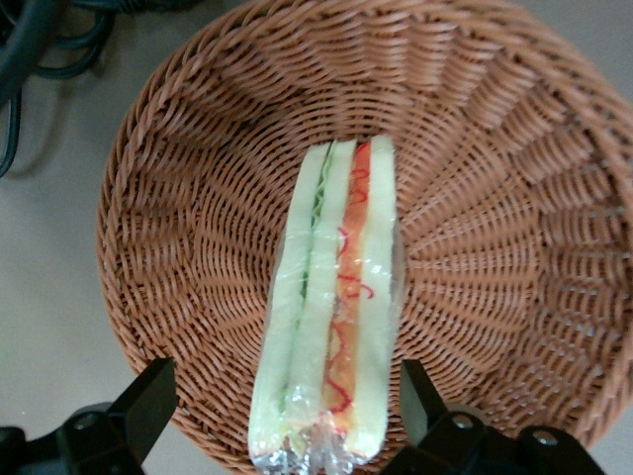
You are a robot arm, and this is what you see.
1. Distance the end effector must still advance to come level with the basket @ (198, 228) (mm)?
102 millimeters
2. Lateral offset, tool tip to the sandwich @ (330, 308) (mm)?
right by 17 millimeters
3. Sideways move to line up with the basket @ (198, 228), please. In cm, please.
left by 6.8 centimeters
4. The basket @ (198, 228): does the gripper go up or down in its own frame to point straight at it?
up
